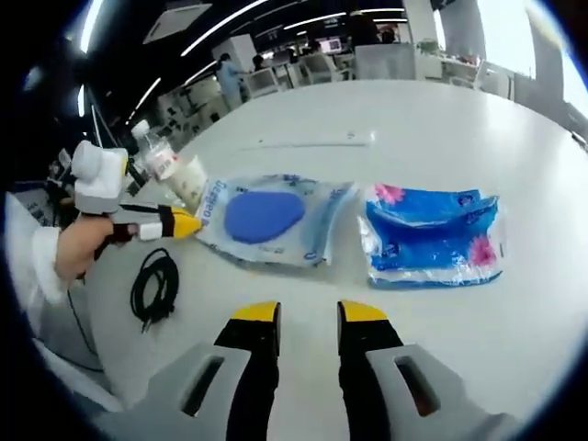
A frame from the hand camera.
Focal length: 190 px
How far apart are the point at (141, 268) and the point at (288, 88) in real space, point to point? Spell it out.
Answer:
Three hundred forty centimetres.
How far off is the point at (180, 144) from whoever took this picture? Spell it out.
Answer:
Three hundred eighty-eight centimetres.
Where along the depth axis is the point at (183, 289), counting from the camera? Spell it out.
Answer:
Nineteen centimetres.
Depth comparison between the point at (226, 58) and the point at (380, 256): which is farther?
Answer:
The point at (226, 58).
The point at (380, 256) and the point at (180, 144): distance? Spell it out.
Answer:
Five hundred eighteen centimetres.
